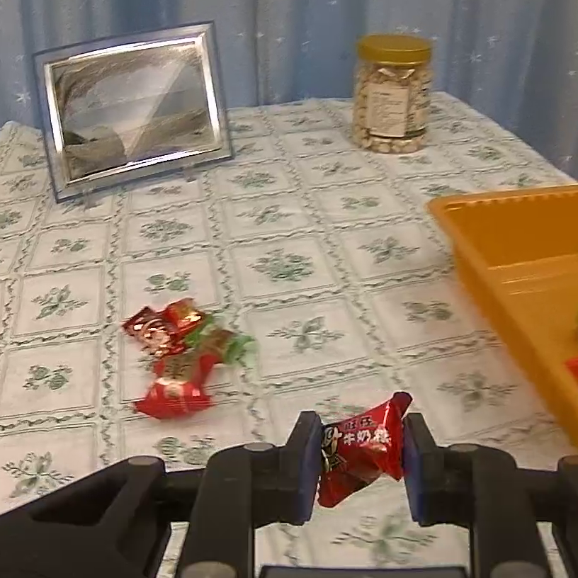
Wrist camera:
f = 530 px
Jaw opening for the gold-lidded nut jar?

0.093 metres

The red milk-candy wrapper at x=363, y=443 is how far from the camera?

0.139 metres

How far apart are the gold-lidded nut jar at x=395, y=73 and the orange plastic tray at x=533, y=255 in real space, point to point?

0.284 metres

How far back from the lens is the orange plastic tray?

0.482 metres

Quick one: depth of the gold-lidded nut jar?

0.599 metres

